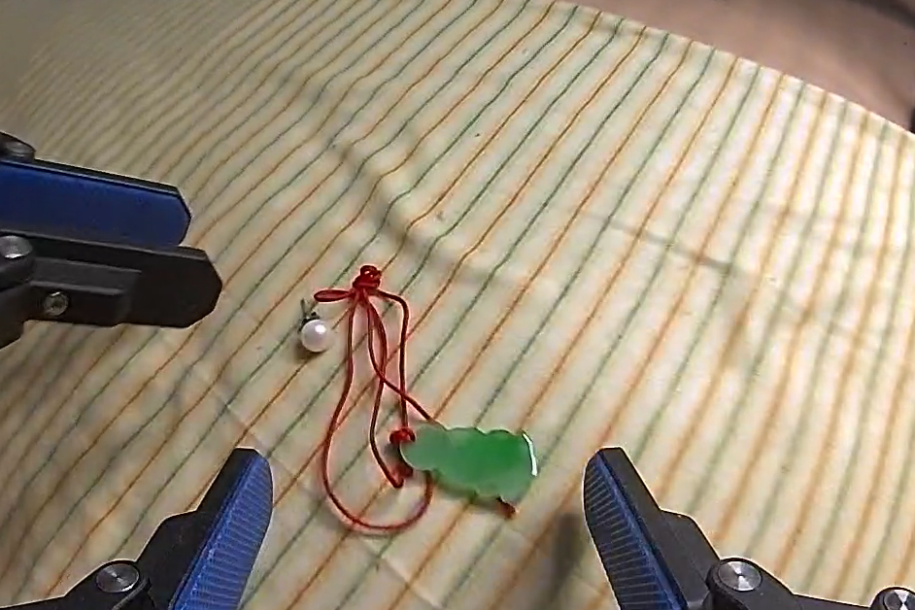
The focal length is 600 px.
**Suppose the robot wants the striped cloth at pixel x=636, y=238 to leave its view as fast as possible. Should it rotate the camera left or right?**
Left.

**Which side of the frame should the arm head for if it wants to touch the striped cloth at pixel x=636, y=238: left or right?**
Right.

